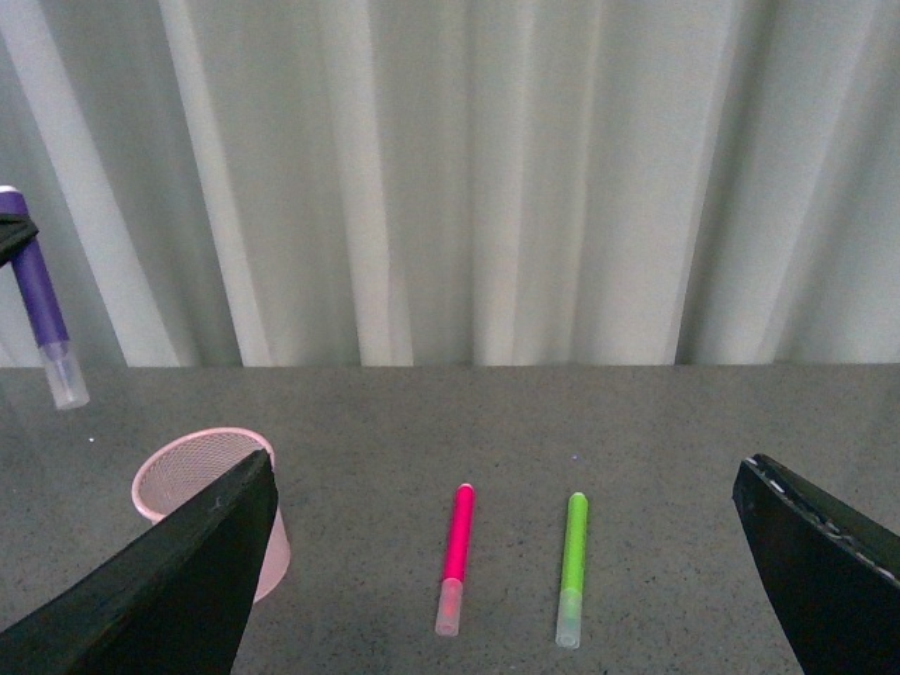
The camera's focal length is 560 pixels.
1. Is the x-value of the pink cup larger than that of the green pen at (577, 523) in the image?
no
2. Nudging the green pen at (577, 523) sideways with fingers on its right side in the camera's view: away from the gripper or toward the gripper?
toward the gripper
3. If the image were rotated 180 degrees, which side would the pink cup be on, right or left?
right
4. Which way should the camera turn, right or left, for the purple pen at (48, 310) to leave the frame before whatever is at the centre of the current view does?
right
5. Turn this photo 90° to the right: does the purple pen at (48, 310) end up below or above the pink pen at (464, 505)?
above
